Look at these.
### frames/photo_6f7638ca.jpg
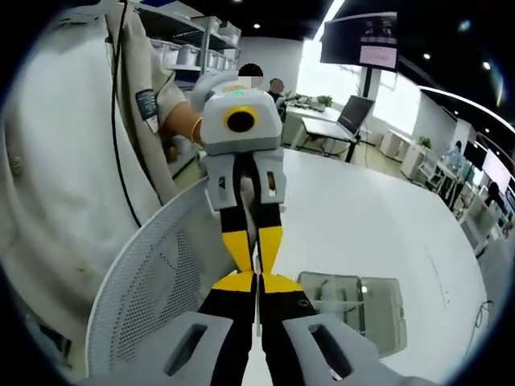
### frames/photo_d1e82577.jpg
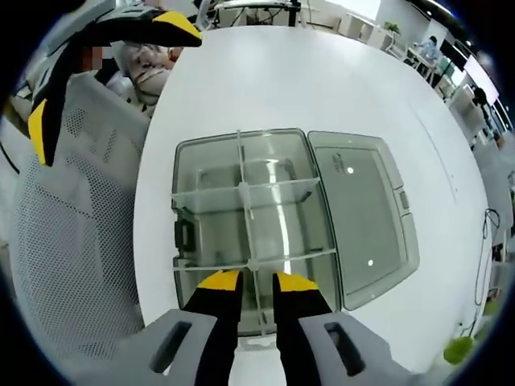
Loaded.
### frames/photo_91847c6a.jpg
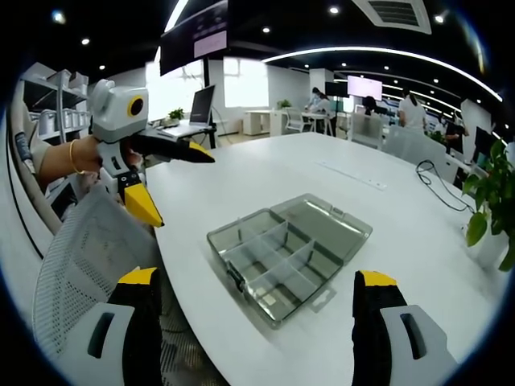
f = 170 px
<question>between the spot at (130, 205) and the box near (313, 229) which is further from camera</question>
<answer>The box near (313, 229).</answer>
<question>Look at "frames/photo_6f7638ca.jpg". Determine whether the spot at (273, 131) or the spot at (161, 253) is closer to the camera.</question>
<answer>The spot at (273, 131).</answer>
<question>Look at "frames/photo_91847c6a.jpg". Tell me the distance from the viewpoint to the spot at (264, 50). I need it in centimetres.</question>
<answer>360.0 cm.</answer>
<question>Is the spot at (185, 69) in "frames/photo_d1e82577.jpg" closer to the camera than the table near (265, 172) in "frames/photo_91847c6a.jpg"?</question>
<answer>Yes.</answer>
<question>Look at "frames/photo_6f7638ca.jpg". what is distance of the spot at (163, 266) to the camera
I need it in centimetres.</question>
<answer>17.7 cm.</answer>
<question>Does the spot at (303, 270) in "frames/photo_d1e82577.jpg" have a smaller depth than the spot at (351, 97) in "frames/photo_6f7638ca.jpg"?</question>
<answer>Yes.</answer>
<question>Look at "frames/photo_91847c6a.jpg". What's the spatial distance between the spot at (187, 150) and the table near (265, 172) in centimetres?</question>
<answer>33.5 cm.</answer>
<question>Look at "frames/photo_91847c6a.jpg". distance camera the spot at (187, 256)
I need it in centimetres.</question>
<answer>25.5 cm.</answer>
